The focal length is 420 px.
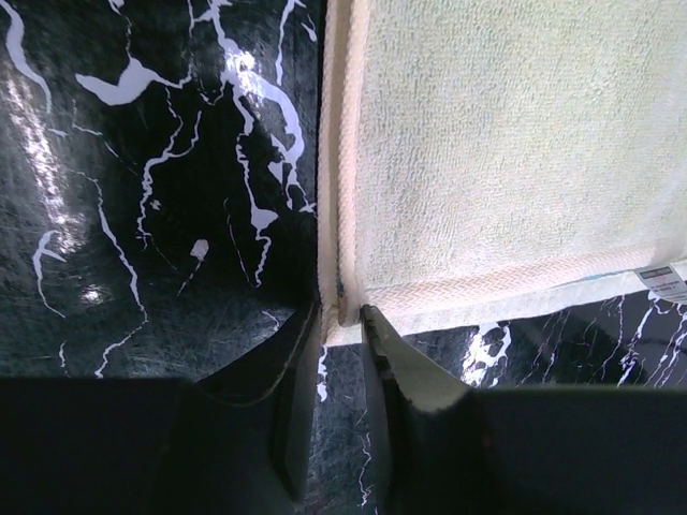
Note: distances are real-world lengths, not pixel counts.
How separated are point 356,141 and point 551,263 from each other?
116 millimetres

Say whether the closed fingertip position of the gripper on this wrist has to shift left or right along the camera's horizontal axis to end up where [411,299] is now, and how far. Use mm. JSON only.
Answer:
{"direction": "right", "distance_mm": 28}

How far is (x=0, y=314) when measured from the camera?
4.42 inches

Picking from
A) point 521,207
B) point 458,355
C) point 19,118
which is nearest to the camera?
point 19,118

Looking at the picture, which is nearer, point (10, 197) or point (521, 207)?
point (10, 197)

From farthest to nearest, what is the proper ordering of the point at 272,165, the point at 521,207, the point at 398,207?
the point at 521,207 → the point at 398,207 → the point at 272,165

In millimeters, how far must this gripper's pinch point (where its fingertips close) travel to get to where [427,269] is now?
40

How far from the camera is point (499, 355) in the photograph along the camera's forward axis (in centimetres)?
21.8

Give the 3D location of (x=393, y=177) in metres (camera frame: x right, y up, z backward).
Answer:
(0.016, 0.027, -0.136)

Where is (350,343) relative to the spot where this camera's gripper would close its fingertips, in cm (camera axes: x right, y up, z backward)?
(0.4, -1.4, -2.2)

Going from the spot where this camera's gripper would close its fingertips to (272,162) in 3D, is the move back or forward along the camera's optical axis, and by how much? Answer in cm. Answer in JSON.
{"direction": "back", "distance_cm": 2.8}

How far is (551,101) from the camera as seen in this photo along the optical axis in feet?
0.48

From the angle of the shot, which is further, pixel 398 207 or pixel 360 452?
pixel 360 452

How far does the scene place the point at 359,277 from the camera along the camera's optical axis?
14.9cm

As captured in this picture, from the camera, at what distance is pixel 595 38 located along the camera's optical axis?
0.14 metres

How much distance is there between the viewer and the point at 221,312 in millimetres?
139

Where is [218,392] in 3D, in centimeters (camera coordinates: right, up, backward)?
(-2.2, -2.2, -7.1)

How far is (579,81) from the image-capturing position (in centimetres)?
14.8

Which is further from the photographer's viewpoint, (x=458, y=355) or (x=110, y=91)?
(x=458, y=355)

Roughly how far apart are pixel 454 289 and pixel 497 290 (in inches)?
0.91

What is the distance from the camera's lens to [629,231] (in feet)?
0.66

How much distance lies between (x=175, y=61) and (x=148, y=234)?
47mm

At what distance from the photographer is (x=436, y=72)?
125 mm

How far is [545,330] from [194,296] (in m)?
0.18

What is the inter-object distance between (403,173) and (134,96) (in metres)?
0.08

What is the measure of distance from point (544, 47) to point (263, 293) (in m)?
0.12

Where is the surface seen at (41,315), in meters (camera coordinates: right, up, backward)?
(-0.086, -0.015, -0.117)
